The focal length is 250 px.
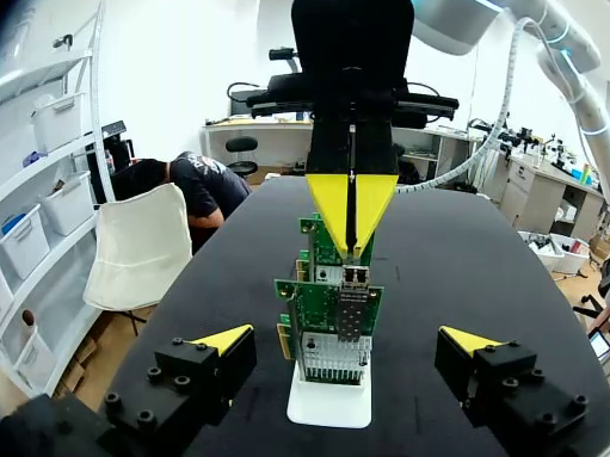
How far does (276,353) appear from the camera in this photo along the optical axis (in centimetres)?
25.9

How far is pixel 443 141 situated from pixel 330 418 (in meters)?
2.83

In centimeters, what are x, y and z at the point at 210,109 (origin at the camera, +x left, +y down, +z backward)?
(115.3, -138.9, -258.3)

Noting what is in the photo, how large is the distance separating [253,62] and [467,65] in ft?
8.50

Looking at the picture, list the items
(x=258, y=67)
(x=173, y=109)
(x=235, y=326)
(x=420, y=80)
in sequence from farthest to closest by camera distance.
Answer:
1. (x=258, y=67)
2. (x=420, y=80)
3. (x=173, y=109)
4. (x=235, y=326)

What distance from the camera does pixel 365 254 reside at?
214 mm

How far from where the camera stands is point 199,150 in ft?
8.49

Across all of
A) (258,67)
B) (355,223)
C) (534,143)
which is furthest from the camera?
(258,67)

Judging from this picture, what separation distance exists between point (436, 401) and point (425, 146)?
279.4 cm

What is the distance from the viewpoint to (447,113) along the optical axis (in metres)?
0.14

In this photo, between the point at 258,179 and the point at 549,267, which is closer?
the point at 549,267

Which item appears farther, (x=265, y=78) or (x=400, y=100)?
(x=265, y=78)

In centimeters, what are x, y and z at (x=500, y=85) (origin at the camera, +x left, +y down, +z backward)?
(-218.6, -175.2, -191.0)

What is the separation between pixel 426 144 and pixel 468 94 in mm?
855

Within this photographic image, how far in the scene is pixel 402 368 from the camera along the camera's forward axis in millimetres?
230

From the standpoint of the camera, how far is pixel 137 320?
0.83m

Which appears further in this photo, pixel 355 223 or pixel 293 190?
pixel 293 190

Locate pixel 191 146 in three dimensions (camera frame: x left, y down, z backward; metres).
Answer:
(1.255, -0.885, -2.438)

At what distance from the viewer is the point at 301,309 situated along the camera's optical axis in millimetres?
156

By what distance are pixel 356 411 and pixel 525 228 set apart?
2085 mm

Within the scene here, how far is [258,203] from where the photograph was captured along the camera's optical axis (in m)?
0.60

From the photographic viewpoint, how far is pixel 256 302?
1.082 ft

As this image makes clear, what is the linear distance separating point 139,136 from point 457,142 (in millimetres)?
3152
